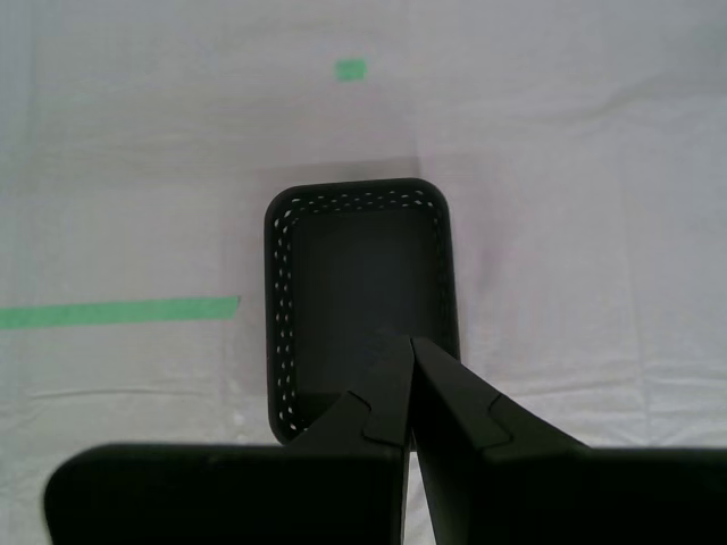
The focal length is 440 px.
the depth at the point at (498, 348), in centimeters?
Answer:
Looks like 35.9 centimeters.
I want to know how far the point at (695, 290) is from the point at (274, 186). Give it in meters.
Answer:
About 0.361 meters.
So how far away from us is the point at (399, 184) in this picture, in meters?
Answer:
Its depth is about 0.325 meters.
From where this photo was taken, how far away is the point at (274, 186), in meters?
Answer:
That's 0.390 meters.
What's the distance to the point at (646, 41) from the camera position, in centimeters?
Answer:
It's about 37.6 centimeters away.
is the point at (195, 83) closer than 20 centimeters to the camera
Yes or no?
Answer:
No
